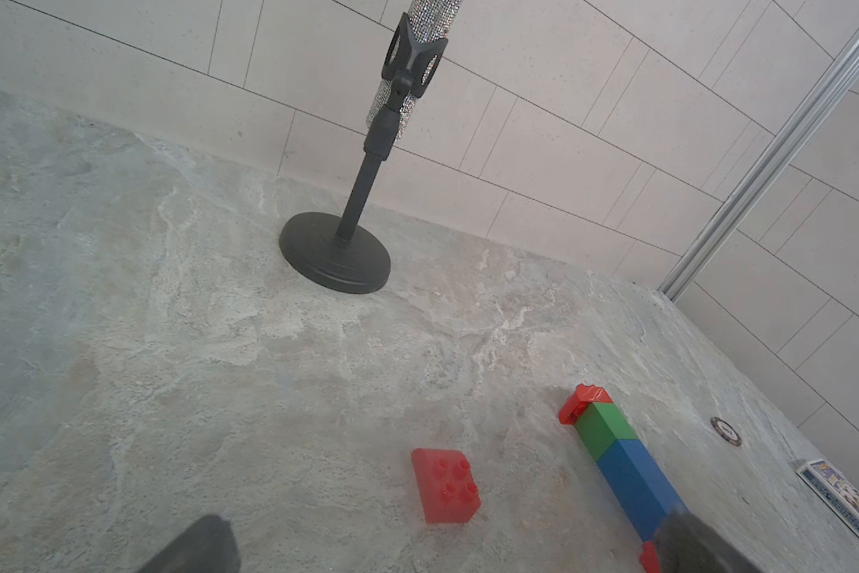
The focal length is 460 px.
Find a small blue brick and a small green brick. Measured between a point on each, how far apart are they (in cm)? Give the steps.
Small blue brick: pixel (646, 494), depth ≈ 36.1 cm
Small green brick: pixel (601, 426), depth ≈ 40.9 cm
Gap across the image ≈ 4.0 cm
Depth gap = 40.9 - 36.1 = 4.8 cm
Straight-line distance = √(gap across the image² + depth gap²) = √(4.0² + 4.8²) = 6.2 cm
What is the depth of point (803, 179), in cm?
76.4
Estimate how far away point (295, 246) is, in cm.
42.8
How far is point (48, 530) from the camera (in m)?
0.200
